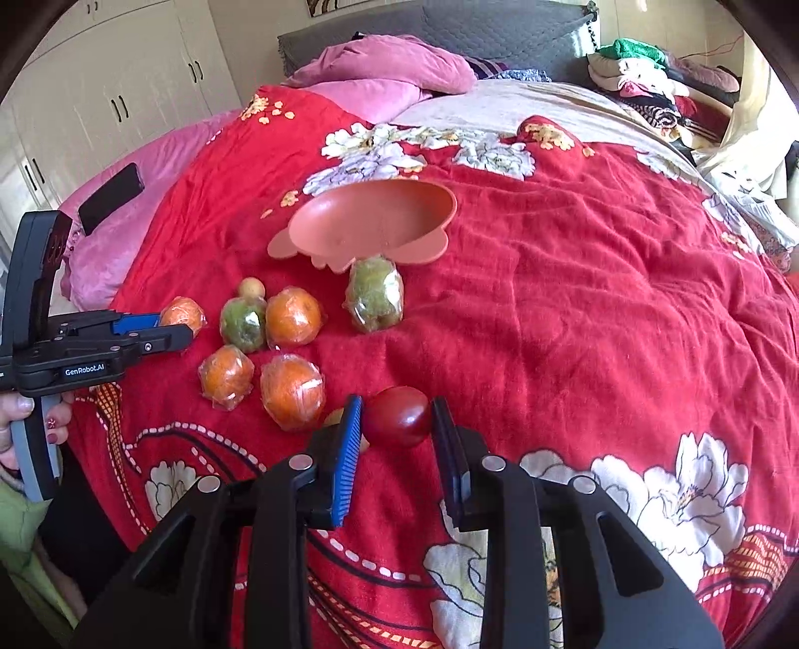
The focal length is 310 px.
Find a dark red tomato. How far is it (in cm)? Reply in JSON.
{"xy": [395, 418], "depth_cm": 11.1}
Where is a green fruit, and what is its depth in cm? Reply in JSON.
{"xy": [242, 318], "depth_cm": 20.4}
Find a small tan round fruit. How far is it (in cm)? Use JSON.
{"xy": [250, 287], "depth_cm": 24.5}
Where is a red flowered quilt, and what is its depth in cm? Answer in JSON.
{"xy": [600, 318], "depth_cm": 15.6}
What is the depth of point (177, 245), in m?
0.363
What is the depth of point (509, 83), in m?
0.987
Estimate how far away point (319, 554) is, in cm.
11.2
